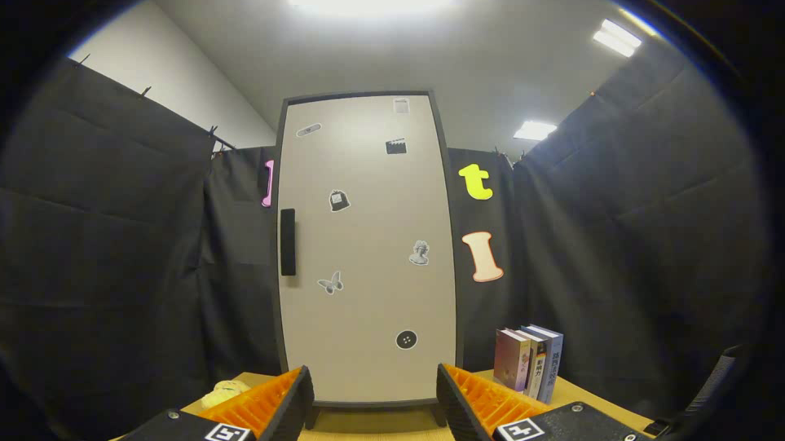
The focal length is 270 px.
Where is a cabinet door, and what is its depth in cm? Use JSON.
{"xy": [367, 250], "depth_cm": 50.2}
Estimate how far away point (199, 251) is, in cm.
107.8
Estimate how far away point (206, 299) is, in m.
1.049
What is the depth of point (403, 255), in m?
0.500
